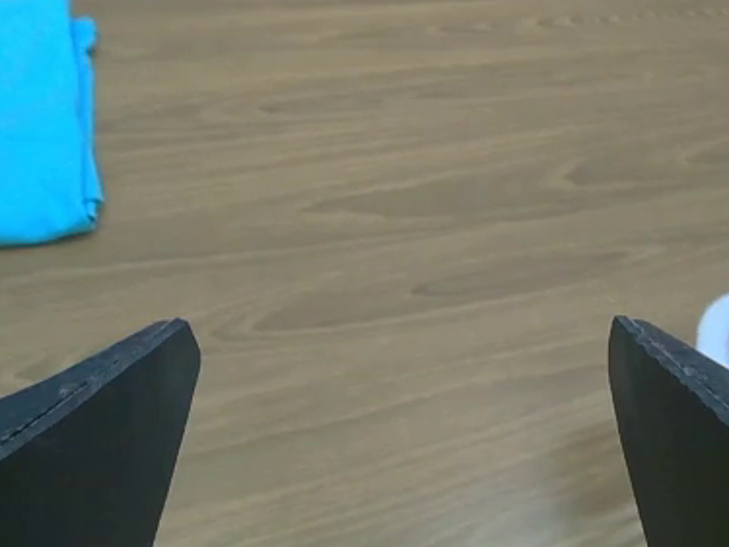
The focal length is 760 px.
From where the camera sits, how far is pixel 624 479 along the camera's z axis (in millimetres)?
402

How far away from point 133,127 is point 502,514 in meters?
0.329

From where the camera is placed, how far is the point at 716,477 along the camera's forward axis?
9.3cm

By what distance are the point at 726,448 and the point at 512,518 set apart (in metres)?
0.312

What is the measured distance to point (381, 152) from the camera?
20.39 inches

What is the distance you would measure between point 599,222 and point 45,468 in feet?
1.514

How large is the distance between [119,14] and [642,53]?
0.423 meters

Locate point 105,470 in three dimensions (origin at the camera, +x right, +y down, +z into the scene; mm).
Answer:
(-37, 28, 113)

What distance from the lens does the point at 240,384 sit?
0.407 metres

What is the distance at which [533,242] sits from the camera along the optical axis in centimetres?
49.0

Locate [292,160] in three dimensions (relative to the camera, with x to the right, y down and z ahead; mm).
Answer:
(-46, -74, 503)

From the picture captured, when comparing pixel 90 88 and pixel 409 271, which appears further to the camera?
pixel 90 88

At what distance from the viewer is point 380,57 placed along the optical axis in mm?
578

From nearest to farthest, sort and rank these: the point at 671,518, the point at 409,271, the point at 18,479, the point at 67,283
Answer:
1. the point at 18,479
2. the point at 671,518
3. the point at 67,283
4. the point at 409,271

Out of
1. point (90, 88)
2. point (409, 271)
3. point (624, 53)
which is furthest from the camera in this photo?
point (624, 53)

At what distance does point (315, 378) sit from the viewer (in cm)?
41.4

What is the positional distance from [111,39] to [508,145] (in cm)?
29.1

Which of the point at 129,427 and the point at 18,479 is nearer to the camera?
the point at 18,479

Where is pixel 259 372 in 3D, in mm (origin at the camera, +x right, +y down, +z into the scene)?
(-55, 52, 413)

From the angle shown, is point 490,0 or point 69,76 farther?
point 490,0

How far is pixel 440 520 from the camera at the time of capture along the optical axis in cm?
37.7

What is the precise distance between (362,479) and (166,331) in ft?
0.867

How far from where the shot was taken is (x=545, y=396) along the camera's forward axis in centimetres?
42.5
